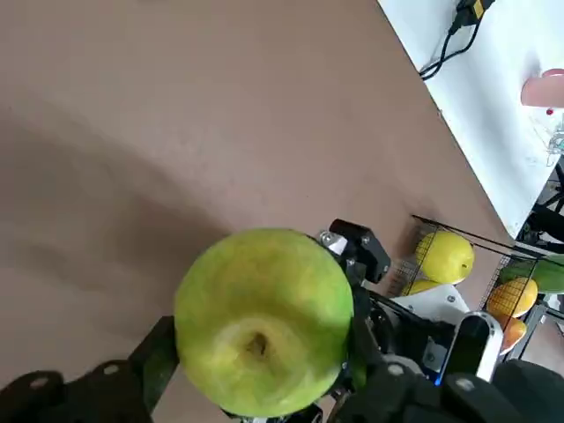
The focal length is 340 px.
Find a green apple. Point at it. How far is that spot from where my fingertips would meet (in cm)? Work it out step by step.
Where the fingertips would meet: at (265, 327), depth ≈ 15.6 cm
Green apple: at (263, 303), depth ≈ 12.1 cm
Forward = object depth - fingertip depth = 12.1 - 15.6 = -3.5 cm
Right of the fingertips ≈ 0.1 cm
Down from the fingertips ≈ -2.0 cm
Total distance = √(forward² + right² + down²) = √((-3.5)² + 0.1² + (-2.0)²) = 4.0 cm
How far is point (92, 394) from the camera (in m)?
0.09
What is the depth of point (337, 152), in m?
0.56
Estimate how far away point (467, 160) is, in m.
0.81
